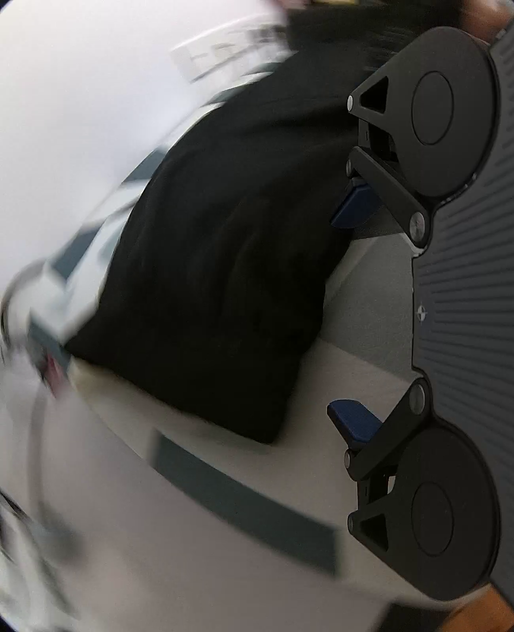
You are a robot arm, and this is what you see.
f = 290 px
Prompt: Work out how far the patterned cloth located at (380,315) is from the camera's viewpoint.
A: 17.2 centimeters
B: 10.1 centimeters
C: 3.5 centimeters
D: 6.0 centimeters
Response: A

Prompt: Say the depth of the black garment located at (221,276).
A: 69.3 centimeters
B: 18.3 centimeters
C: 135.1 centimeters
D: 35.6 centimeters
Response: B

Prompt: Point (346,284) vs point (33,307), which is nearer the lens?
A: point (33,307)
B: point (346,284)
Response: B

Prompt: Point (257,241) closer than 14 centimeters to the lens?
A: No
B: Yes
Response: A

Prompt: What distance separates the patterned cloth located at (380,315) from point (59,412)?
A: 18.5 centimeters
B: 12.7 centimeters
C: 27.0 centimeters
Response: C

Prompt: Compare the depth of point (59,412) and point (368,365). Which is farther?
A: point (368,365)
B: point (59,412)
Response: B

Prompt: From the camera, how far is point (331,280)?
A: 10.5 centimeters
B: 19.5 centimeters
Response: B

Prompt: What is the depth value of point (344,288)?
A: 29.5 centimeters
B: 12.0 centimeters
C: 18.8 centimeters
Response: C

